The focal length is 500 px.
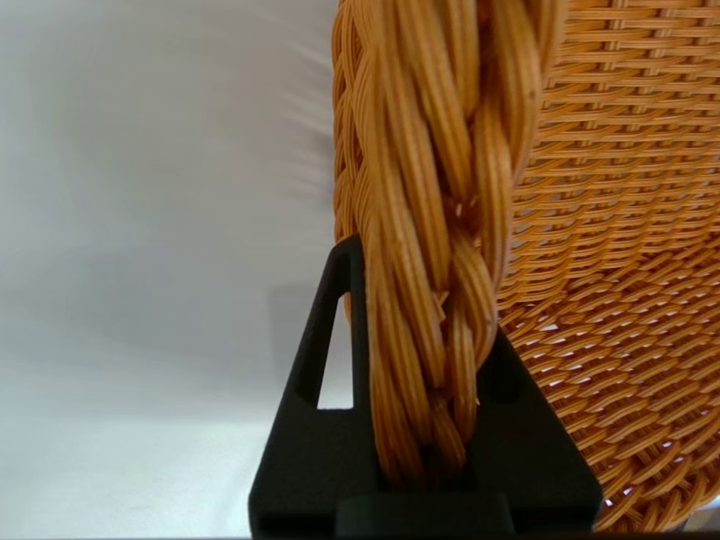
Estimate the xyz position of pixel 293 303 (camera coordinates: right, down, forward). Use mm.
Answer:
(-27, 13, 199)

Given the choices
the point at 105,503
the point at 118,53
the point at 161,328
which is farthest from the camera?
the point at 105,503

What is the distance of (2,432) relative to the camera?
17.1 centimetres

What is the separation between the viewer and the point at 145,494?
0.702 feet

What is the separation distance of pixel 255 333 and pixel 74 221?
0.253ft

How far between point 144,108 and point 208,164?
25 millimetres

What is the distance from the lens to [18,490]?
0.18 metres

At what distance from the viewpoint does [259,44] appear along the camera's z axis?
5.76 inches

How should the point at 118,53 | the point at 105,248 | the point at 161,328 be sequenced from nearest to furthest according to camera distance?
the point at 118,53 < the point at 105,248 < the point at 161,328

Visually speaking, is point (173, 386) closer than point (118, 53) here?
No

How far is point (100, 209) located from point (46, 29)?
1.93 inches

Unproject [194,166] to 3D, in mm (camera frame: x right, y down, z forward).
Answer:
(-51, -32, 155)

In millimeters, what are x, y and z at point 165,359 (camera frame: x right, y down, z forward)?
(-73, 33, 185)

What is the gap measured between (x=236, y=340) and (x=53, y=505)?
0.10m

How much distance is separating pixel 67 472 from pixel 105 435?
2.2 centimetres

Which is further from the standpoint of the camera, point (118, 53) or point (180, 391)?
point (180, 391)

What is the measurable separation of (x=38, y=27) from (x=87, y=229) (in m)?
0.06

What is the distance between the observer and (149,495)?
0.21 meters

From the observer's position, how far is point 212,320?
0.610ft

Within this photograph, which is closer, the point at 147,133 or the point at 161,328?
the point at 147,133

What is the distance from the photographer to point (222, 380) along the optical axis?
0.20 meters

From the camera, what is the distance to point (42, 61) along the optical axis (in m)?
0.13

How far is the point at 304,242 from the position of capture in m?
0.19
